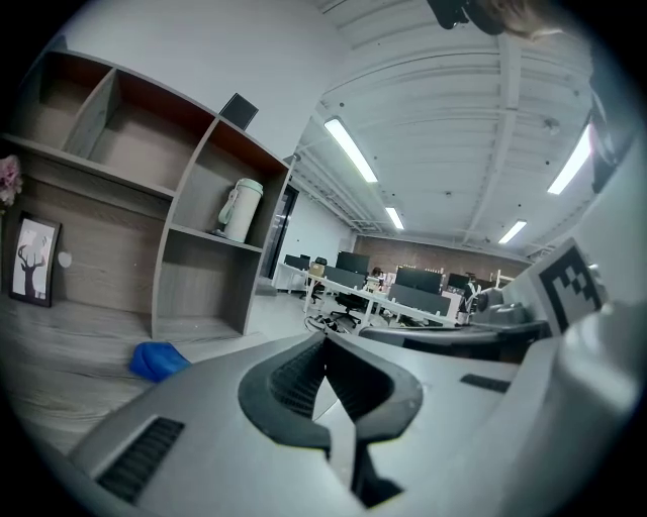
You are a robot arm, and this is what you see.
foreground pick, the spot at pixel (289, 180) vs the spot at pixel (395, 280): spot at pixel (395, 280)
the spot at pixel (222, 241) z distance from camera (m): 0.33
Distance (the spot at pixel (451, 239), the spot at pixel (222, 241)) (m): 5.47
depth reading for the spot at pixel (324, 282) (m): 2.69
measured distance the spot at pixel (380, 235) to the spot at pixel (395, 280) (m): 3.40
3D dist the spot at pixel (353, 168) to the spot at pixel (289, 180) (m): 1.27
